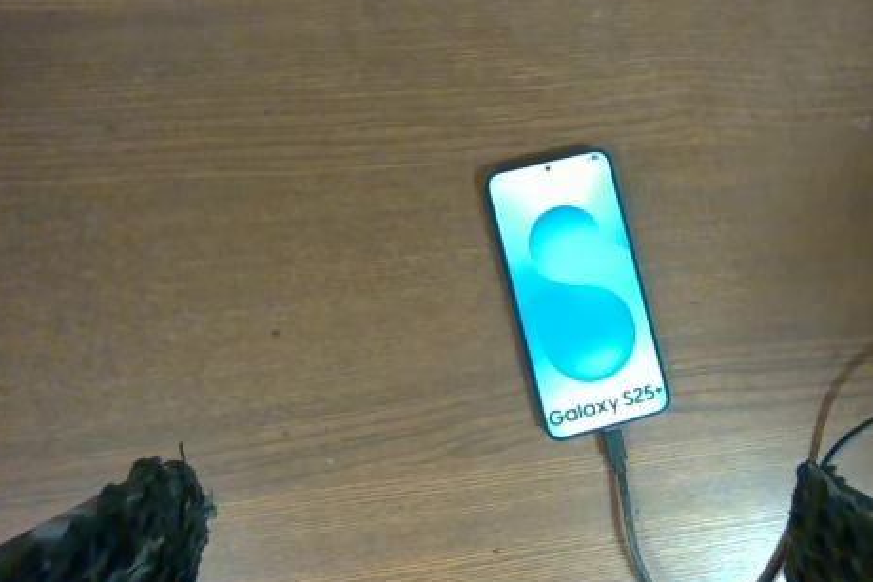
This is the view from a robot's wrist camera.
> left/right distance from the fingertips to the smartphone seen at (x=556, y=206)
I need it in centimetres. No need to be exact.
To line the gripper up with the smartphone seen at (x=556, y=206), it needs to move 3 cm right.
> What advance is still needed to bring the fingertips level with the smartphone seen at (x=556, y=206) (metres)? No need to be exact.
The approach depth from the fingertips to the smartphone seen at (x=556, y=206) is about 0.27 m.
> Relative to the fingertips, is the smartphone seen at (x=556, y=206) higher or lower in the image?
The smartphone seen at (x=556, y=206) is higher in the image.
